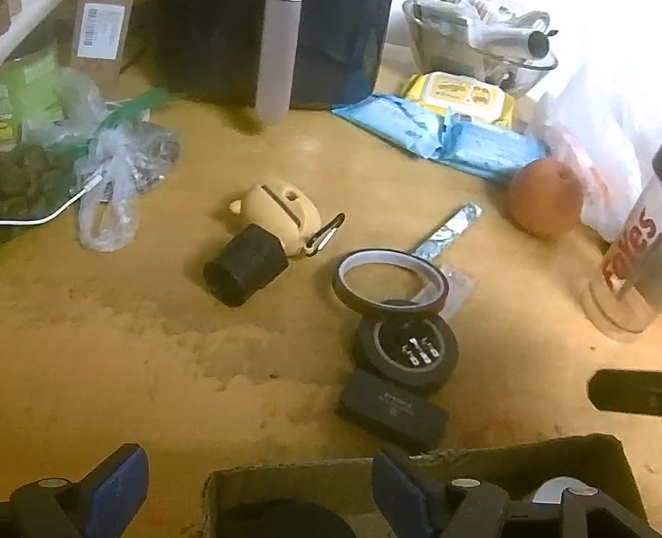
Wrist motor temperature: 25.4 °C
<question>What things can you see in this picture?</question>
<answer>There are rolls of tape, a beige case with a carabiner clip, black blocks, wipes packets, plastic bags, a round orange object, a clear bottle and an open cardboard box on a wooden surface.</answer>
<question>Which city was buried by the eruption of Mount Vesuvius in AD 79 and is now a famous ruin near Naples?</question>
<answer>The Roman city of Pompeii was buried by that eruption.</answer>
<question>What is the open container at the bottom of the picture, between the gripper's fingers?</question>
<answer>A cardboard box.</answer>
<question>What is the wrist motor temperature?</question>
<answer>The wrist motor temperature is 25.4 °C.</answer>
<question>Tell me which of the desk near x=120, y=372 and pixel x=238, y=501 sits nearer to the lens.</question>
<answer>That's pixel x=238, y=501.</answer>
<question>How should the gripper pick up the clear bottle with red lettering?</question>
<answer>Grip its sides gently and keep it upright.</answer>
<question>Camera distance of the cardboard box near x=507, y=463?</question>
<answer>10.5 inches or so.</answer>
